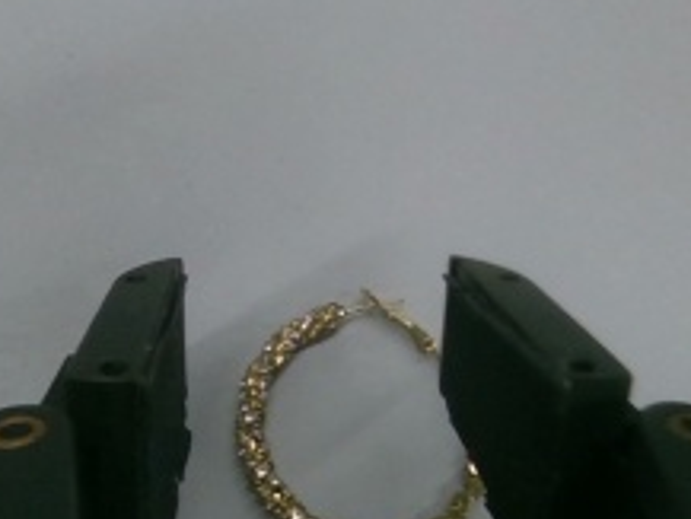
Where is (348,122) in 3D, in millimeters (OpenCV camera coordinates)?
(0, -29, 150)

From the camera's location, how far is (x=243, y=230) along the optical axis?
135 mm

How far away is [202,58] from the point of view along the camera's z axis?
15.1 centimetres

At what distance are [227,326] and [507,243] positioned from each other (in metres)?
0.058

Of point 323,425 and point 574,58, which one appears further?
point 574,58

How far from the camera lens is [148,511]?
0.231 feet

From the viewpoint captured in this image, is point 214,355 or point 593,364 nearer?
point 593,364

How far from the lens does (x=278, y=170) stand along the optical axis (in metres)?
0.142

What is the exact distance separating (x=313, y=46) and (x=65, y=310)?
81mm

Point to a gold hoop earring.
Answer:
(342, 434)

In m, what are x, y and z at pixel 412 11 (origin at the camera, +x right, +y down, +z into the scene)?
(0.015, -0.058, 0.167)

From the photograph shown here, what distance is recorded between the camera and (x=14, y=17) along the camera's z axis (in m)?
0.148

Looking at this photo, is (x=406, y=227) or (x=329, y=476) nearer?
(x=329, y=476)

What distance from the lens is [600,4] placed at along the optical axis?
177 millimetres

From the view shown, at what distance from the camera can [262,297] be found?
12.9 cm

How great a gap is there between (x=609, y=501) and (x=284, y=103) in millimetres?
103

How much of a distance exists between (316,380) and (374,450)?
1.6 centimetres

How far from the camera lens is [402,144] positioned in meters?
0.150
